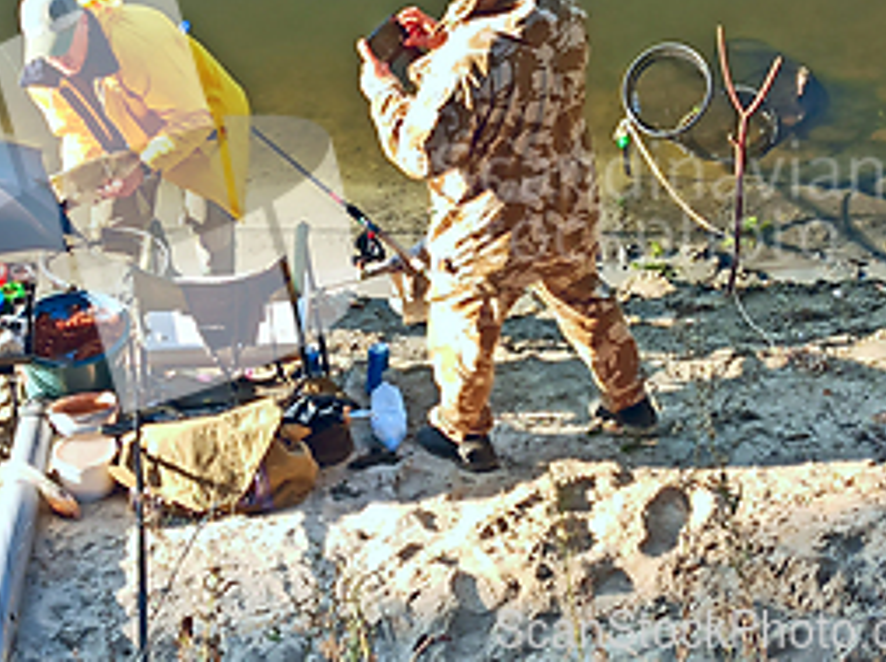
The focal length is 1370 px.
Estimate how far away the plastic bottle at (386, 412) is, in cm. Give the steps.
Edge pixels: (388, 381), (388, 451)
Actual size ≈ 26.2 cm
Apparent size = 451 − 381 = 70 px
Depth = focal length × actual size / apparent size = 1370 × 26.2 / 70 = 512.8 cm
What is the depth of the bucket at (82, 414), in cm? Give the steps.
Edge pixels: (45, 414), (118, 406)
Actual size ≈ 27.3 cm
Apparent size = √((118 − 45)² + (414 − 406)²) = 73 px
Depth = focal length × actual size / apparent size = 1370 × 27.3 / 73 = 512.3 cm
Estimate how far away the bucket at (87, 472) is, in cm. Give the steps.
Edge pixels: (83, 434), (83, 502)
Actual size ≈ 24.4 cm
Apparent size = 502 − 434 = 68 px
Depth = focal length × actual size / apparent size = 1370 × 24.4 / 68 = 491.6 cm
